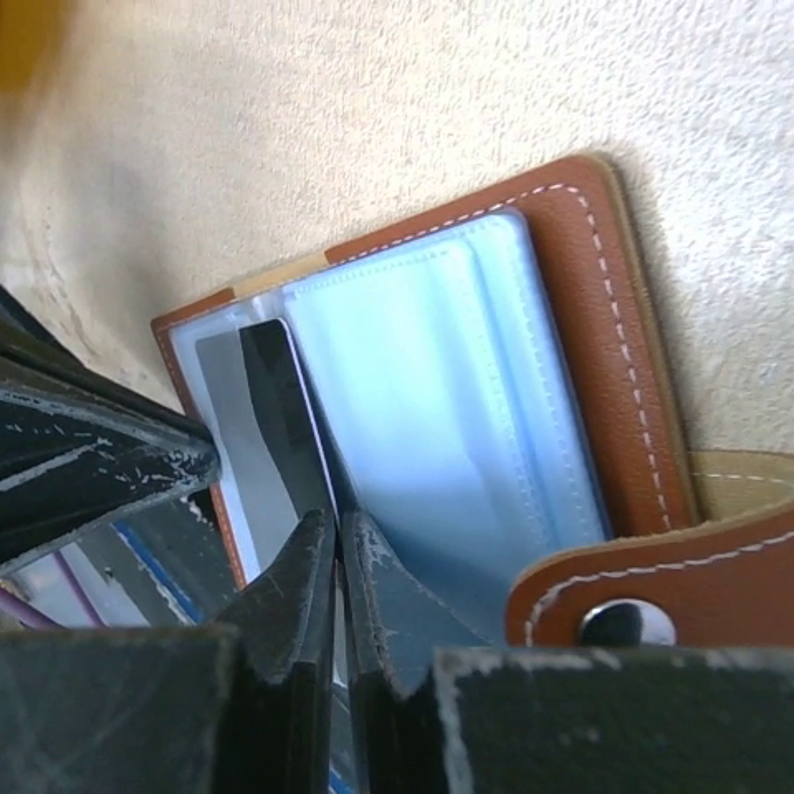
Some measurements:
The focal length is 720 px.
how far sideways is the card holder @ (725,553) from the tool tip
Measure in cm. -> right by 4.2cm
